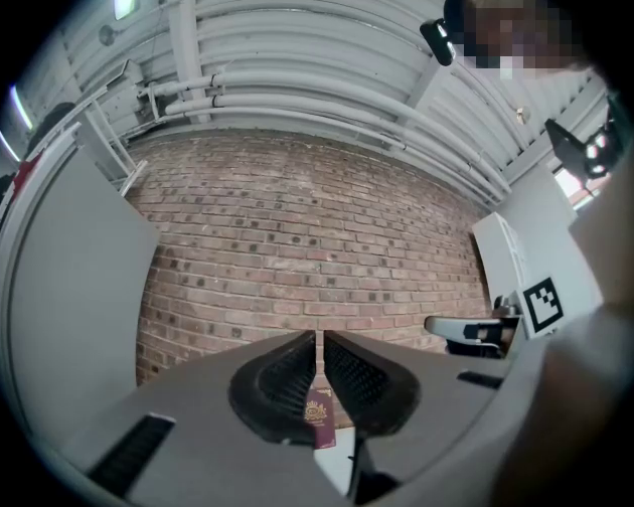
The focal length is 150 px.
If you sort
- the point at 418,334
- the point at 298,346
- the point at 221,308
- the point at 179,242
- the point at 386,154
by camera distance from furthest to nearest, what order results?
the point at 386,154 > the point at 418,334 > the point at 179,242 > the point at 221,308 > the point at 298,346

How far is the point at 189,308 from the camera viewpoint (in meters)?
0.488

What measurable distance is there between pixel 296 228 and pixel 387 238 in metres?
0.496

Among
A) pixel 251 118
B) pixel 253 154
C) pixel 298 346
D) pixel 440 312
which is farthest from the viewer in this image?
pixel 251 118

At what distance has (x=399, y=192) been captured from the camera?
3.167ft

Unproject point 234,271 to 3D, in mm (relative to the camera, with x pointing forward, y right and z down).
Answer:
(582, -340, 74)

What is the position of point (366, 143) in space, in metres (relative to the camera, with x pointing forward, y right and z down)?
(1.152, 0.449, -0.994)

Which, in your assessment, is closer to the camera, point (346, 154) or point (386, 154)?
point (346, 154)

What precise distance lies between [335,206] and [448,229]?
3.071 ft

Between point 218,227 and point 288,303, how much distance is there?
1.554ft

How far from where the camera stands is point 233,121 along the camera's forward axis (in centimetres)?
95.5

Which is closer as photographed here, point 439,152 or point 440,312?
point 440,312

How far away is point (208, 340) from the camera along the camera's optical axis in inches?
18.27

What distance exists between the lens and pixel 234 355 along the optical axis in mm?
61

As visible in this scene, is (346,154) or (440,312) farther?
(346,154)

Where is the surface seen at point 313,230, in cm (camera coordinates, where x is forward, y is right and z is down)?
(71.7, -1.7, -10.8)

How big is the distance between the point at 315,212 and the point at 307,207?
0.050 metres

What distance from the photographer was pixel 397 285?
2.294ft

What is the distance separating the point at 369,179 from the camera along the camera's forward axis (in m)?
0.949

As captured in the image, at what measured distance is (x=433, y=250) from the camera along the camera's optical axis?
836mm

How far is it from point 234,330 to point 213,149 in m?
1.157

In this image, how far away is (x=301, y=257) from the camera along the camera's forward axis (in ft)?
2.163

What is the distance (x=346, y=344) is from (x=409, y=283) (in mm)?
796
